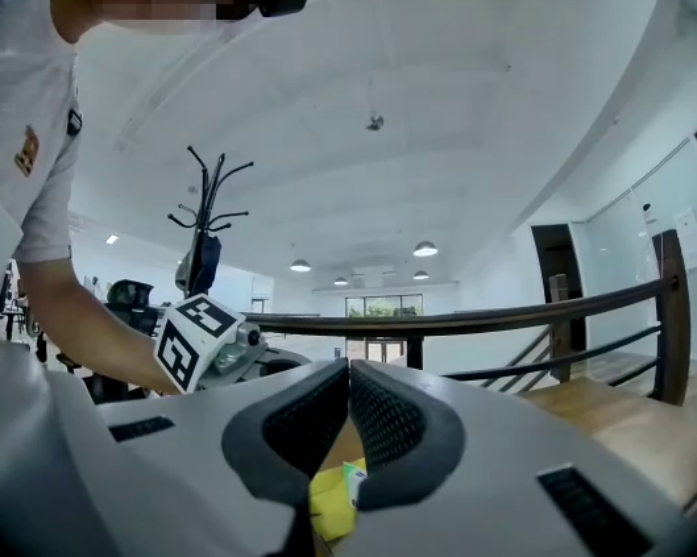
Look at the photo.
Q: distance between the coat stand at pixel [208, 217] and the surface at [308, 199], in m? -> approx. 3.74 m
Is it the coat stand at pixel [208, 217] or the surface at [240, 131] that's closer to the camera? -> the coat stand at pixel [208, 217]
The surface at [249, 111] or the surface at [443, 325], which one's closer? -> the surface at [443, 325]
For the surface at [315, 190] and the surface at [314, 131], whose distance to the camera is larger? -> the surface at [315, 190]
What's the distance to the surface at [315, 123] from the camera position, in m? -> approx. 2.54 m
The surface at [314, 131] to the surface at [443, 325], how far, in m? -> approx. 3.36 m
